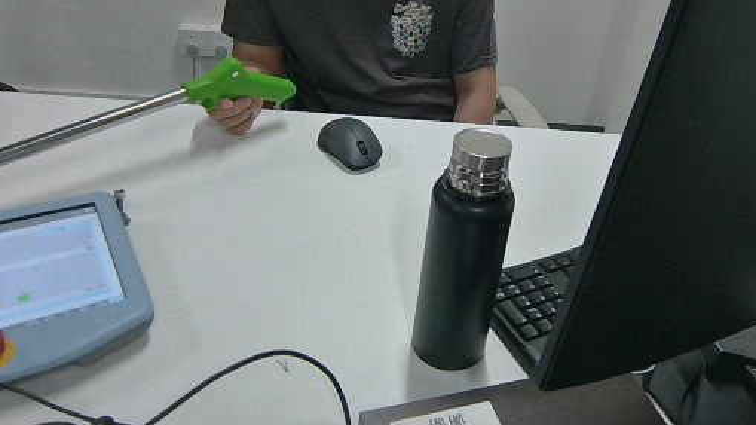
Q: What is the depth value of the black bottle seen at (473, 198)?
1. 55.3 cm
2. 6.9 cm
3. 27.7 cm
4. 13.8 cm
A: 1. 55.3 cm
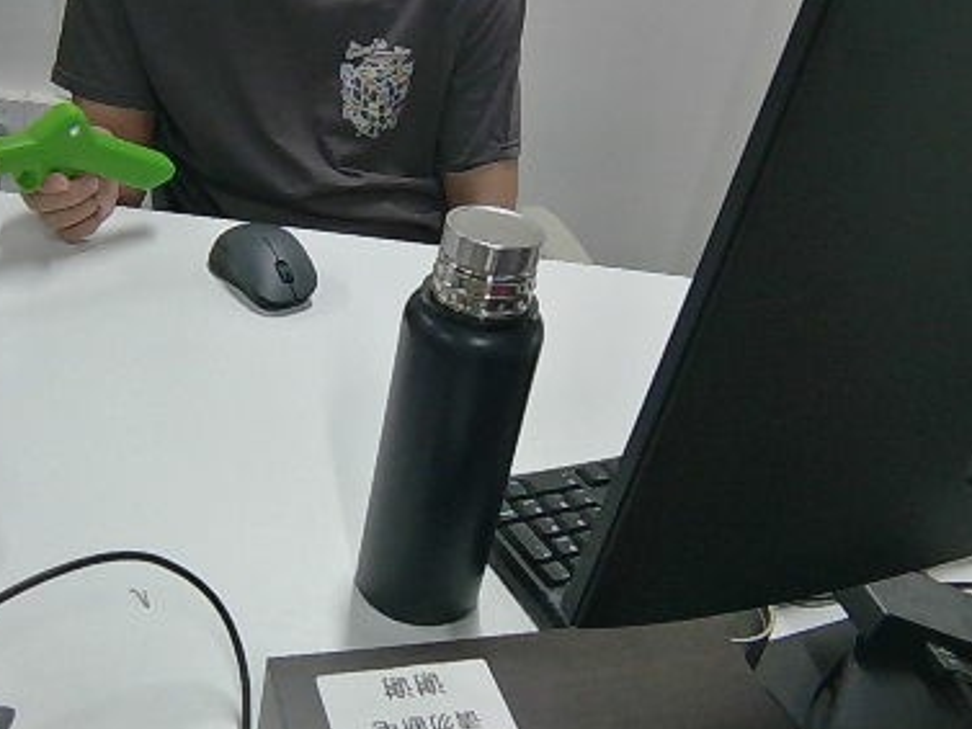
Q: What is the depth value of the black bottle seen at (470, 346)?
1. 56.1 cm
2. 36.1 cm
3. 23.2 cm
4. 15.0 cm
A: 1. 56.1 cm
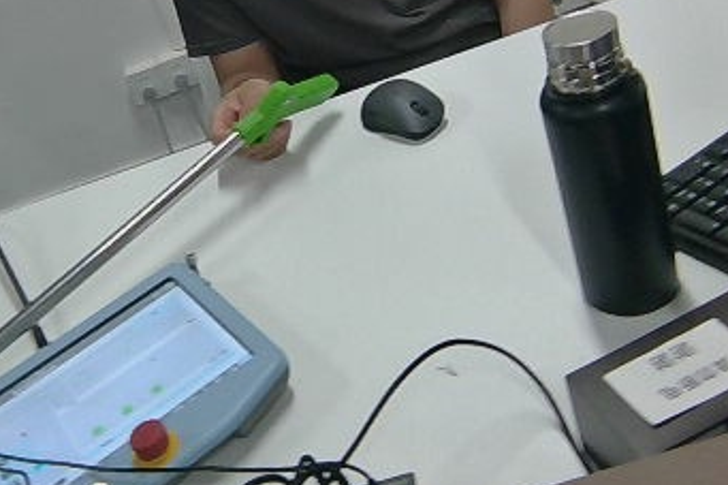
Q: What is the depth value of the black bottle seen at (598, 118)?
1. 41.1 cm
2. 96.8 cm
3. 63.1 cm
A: 3. 63.1 cm
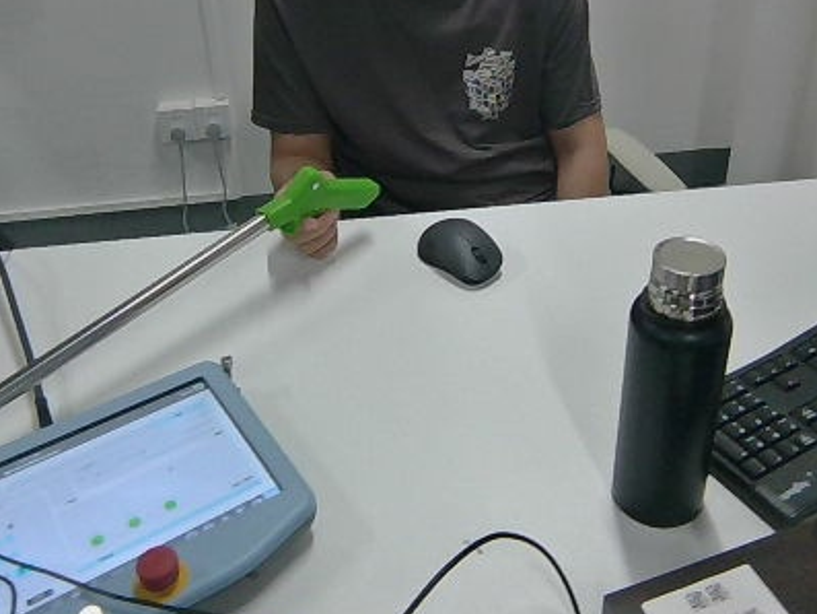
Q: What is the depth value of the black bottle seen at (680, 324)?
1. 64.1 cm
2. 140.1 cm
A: 1. 64.1 cm
